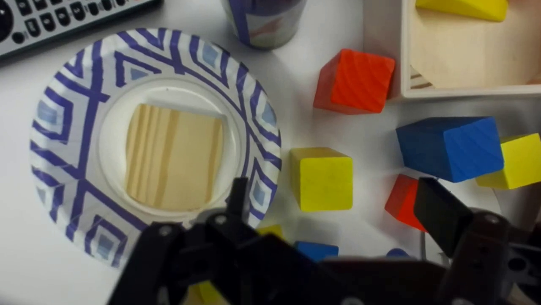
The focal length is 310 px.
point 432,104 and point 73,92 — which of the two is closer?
point 73,92

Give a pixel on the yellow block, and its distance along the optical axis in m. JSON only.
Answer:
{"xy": [326, 184], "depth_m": 0.181}

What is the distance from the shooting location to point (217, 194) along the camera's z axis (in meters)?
0.219

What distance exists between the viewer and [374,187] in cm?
23.2

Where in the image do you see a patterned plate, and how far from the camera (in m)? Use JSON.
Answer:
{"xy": [61, 127], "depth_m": 0.182}

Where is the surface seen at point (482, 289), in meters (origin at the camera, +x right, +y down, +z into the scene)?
(0.050, 0.032, 0.074)

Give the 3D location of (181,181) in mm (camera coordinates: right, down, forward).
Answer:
(-64, 19, 215)

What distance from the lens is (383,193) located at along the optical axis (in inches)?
9.19

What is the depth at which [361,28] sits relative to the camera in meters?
0.224

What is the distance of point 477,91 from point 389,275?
13.4cm

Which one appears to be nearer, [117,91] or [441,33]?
[117,91]

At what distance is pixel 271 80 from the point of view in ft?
0.733

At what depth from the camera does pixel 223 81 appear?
18.8 cm

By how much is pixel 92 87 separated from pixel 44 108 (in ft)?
0.090

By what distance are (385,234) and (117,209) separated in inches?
7.53

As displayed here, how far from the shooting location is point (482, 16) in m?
0.225

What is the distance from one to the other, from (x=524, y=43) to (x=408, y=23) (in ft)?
0.410

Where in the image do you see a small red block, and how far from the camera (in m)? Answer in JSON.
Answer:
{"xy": [402, 201], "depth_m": 0.214}

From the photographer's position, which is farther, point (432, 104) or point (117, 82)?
point (432, 104)

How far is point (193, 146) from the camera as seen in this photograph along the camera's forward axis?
0.699ft
